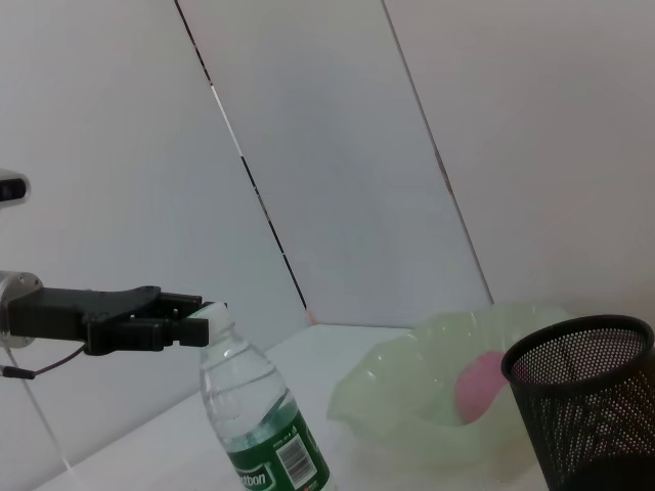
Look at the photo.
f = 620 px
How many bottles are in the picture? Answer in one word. One
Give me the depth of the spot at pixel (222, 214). 936 mm
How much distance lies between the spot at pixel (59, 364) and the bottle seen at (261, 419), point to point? 483 mm
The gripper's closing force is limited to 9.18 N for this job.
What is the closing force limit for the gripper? The closing force limit is 9.18 N.
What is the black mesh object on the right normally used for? It is normally used for holding things such as waste paper or pens.
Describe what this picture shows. A black robot gripper is at the white cap of a clear plastic bottle with a green label, next to a pale green bowl with a pink item in it and a black mesh container, in front of pale panels.
